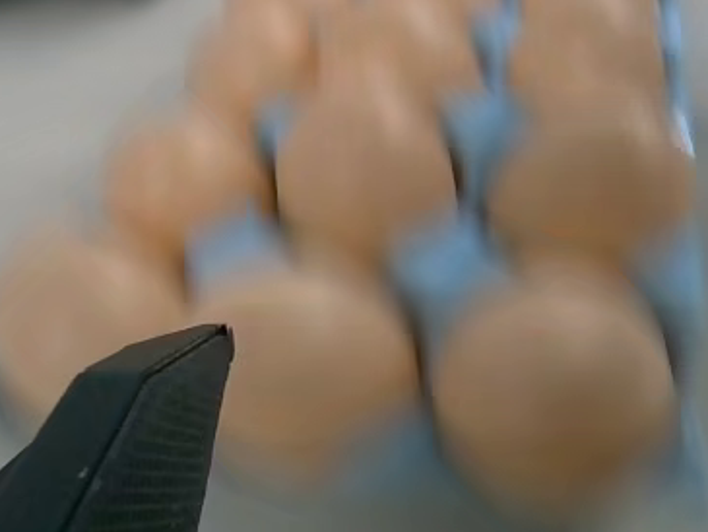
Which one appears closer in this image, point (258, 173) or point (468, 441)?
point (468, 441)

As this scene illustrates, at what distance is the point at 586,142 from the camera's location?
14.2 centimetres

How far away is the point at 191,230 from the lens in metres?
0.166

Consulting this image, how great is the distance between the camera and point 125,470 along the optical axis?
0.069 m

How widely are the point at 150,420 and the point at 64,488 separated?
0.012 m

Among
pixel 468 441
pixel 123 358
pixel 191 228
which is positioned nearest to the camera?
pixel 123 358

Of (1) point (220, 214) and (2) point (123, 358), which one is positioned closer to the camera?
(2) point (123, 358)

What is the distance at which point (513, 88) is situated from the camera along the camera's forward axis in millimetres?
175

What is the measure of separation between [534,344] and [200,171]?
0.288ft

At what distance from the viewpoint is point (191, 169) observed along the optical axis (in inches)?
6.75

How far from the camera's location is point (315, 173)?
160 millimetres

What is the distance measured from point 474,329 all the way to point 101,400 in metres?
0.065

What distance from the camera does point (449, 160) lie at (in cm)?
15.9

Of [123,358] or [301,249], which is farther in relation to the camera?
[301,249]

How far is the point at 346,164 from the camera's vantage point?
0.516 feet

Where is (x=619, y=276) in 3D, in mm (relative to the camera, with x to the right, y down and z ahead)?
(48, 2, 134)

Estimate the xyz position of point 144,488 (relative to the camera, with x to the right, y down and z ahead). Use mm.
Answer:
(-20, 21, 73)

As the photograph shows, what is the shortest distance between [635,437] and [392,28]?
0.122m

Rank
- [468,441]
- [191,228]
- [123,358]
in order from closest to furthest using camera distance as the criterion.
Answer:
[123,358] → [468,441] → [191,228]

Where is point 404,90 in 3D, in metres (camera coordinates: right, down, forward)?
(0.011, -0.039, 0.170)

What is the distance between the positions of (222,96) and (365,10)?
43 mm

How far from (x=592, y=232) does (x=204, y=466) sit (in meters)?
0.083

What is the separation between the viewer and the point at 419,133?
0.521 feet
